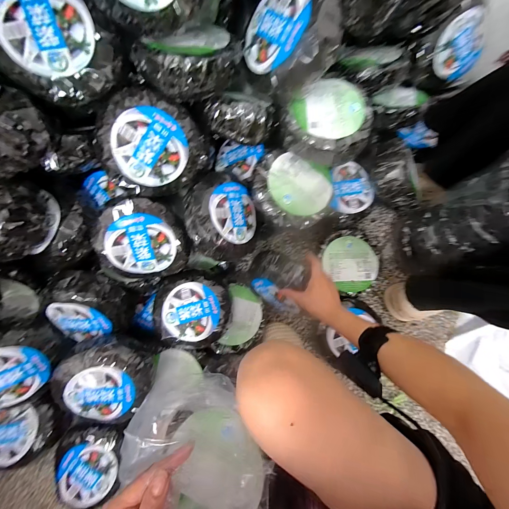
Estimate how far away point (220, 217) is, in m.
0.509
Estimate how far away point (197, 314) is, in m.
0.544
